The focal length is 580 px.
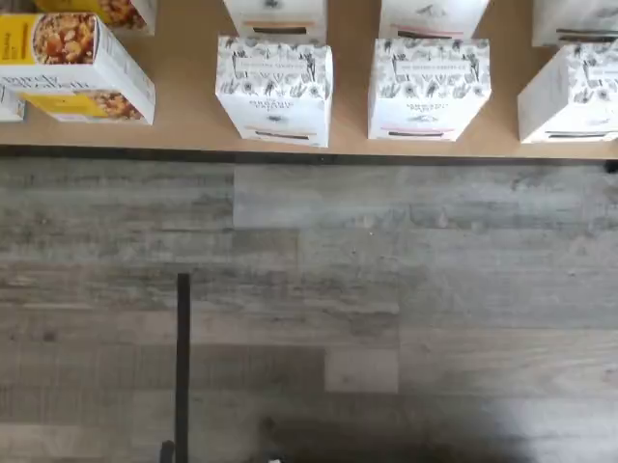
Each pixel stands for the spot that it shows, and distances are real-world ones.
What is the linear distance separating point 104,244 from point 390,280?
0.428 metres

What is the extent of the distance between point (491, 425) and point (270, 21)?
0.624 metres

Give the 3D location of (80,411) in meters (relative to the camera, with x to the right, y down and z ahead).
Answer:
(-0.343, 0.245, 0.849)

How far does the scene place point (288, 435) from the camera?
2.734 ft

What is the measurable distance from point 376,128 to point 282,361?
0.356m

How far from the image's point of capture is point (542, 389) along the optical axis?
82.6 cm

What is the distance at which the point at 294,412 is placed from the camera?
2.743ft

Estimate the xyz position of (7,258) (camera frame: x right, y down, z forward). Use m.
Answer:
(-0.463, 0.024, 0.875)

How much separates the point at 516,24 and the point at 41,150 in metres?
0.711

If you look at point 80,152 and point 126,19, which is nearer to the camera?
point 126,19

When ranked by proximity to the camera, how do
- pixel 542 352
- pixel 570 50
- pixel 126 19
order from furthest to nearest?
pixel 542 352, pixel 126 19, pixel 570 50

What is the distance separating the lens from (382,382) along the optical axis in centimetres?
83.5

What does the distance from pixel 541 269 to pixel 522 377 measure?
0.156 meters

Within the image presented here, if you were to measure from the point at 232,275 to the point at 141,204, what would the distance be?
0.572ft

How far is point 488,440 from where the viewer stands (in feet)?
2.696

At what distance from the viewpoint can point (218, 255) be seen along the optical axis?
2.833 feet

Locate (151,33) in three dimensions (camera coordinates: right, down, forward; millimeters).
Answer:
(-233, -292, 820)

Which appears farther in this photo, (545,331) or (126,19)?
(545,331)

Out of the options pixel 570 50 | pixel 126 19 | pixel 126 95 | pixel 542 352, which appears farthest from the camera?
pixel 542 352

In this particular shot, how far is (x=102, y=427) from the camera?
845 mm

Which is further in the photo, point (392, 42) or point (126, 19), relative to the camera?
point (126, 19)

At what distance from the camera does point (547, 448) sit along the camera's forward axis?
819mm

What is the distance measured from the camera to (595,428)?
0.819 meters
